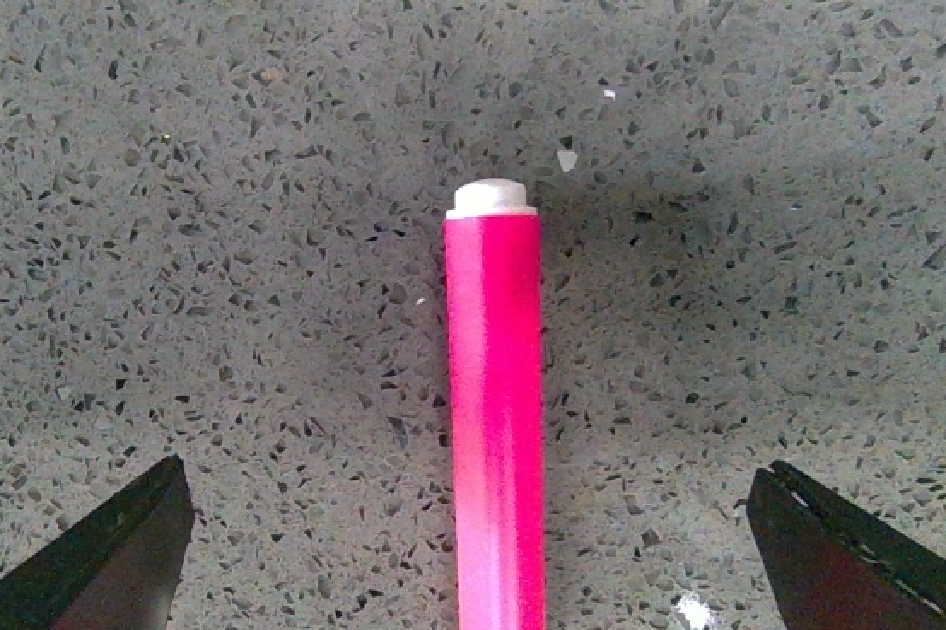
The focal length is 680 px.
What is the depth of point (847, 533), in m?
0.079
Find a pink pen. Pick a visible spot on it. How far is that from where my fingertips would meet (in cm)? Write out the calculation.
Where the fingertips would meet: at (457, 480), depth ~ 10.0 cm
Pink pen: at (492, 226), depth ~ 10.6 cm
Ahead = object depth - fingertip depth = 10.6 - 10.0 = 0.6 cm
Right of the fingertips ~ 0.6 cm
Down from the fingertips ~ -3.8 cm
Distance = sqrt(ahead**2 + right**2 + down**2) = sqrt(0.6**2 + 0.6**2 + (-3.8)**2) = 3.9 cm
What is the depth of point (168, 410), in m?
0.125
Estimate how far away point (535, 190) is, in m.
0.118
